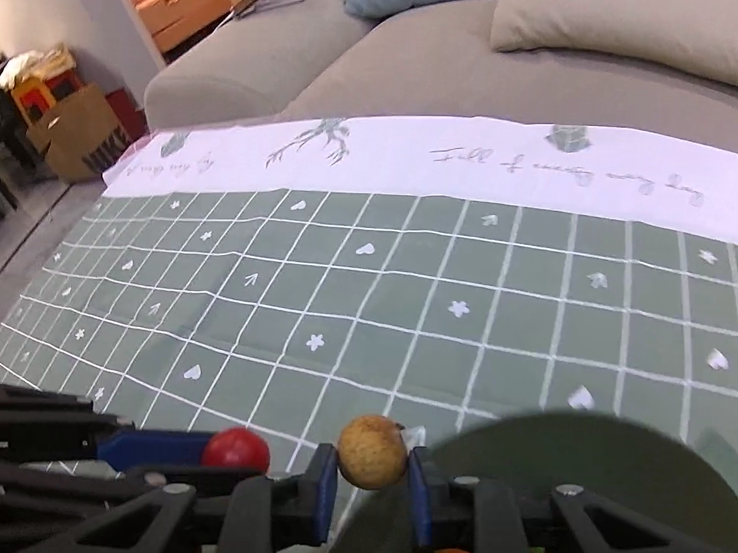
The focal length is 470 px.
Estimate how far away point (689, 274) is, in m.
0.295
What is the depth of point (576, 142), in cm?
41.0
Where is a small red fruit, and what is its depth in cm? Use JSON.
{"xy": [236, 445], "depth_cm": 17.2}
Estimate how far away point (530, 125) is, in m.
0.442
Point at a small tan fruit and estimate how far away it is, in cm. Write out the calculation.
Position in the image: (372, 451)
Opposite edges: (367, 415), (376, 488)
Size in pixels = sqrt((376 - 367)^2 + (488 - 415)^2) = 74 px
Real size ≈ 2.4 cm
Distance from the camera = focal length * real size / size in pixels = 470 * 2.4 / 74 = 15.2 cm
